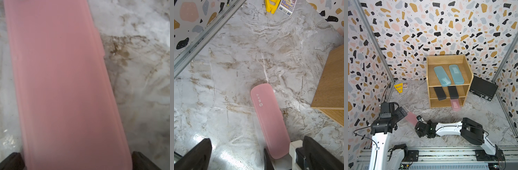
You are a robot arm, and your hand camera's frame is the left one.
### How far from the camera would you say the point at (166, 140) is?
Seen from the camera, the point at (166, 140) lies at a depth of 10.6 cm.

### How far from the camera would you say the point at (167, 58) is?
Seen from the camera, the point at (167, 58) lies at a depth of 12.6 cm.

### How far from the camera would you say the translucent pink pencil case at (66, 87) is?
Seen from the camera, the translucent pink pencil case at (66, 87) lies at a depth of 10.7 cm.

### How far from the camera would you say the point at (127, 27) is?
Seen from the camera, the point at (127, 27) lies at a depth of 13.1 cm.

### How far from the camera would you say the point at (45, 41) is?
Seen from the camera, the point at (45, 41) lies at a depth of 11.5 cm.

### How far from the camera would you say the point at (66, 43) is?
Seen from the camera, the point at (66, 43) lies at a depth of 11.7 cm.

